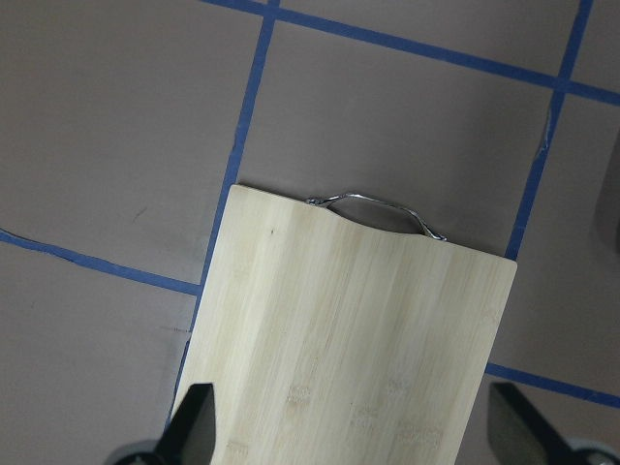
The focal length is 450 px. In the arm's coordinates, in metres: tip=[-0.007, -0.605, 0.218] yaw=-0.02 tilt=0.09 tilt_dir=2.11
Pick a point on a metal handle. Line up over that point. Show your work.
Metal handle: pixel (381, 201)
Where the gripper would land: (341, 294)
Offset right in the image: about 0.033 m
Offset up in the image: about 0.076 m
Image right, in the arm's axes = (cos(yaw), sin(yaw)) = (cos(-0.02), sin(-0.02)) = (1.000, -0.020)
Image up, in the arm's axes = (-sin(yaw), cos(yaw)) = (0.020, 1.000)
Move = offset right * image right + offset up * image up = 0.033 * (1.000, -0.020) + 0.076 * (0.020, 1.000) = (0.035, 0.075) m
Target = tip + move = (-0.007, -0.605) + (0.035, 0.075) = (0.028, -0.530) m
Distance to move = sqrt(0.035^2 + 0.075^2) = 0.083 m
Lined up already (within 0.02 m)? 0.083 >= 0.02, so no
